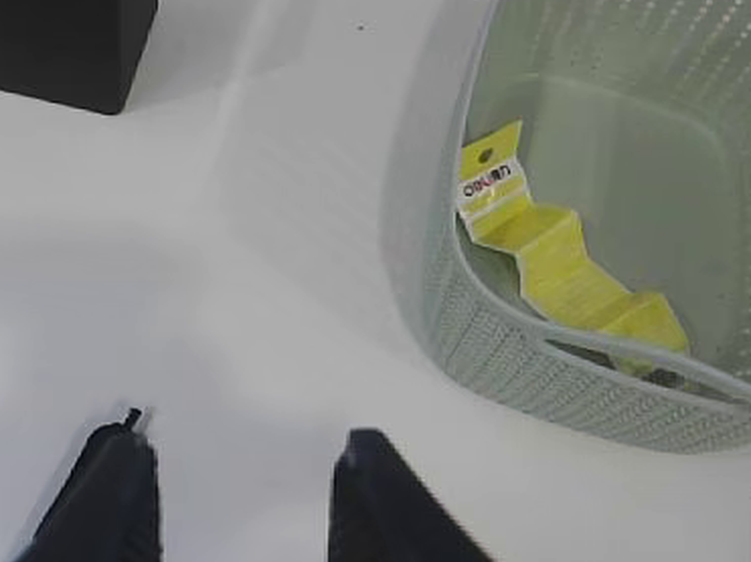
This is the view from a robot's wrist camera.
How far ahead of your fingertips is the basket @ (612, 397), counting only the way the gripper faces?
a: 2.0 cm b: 8.9 cm c: 4.3 cm d: 18.6 cm

d: 18.6 cm

For the basket @ (612, 397), what's the left/right correction for the gripper?
a: 13.0 cm left b: 13.0 cm right

b: 13.0 cm right

Looking down the gripper's axis, how far ahead of the tips is the waste paper @ (565, 257)?
a: 113.7 cm b: 56.3 cm c: 27.9 cm

c: 27.9 cm

Horizontal alignment with the waste paper @ (565, 257) requires moving which way, left or right?
a: left b: right

b: right

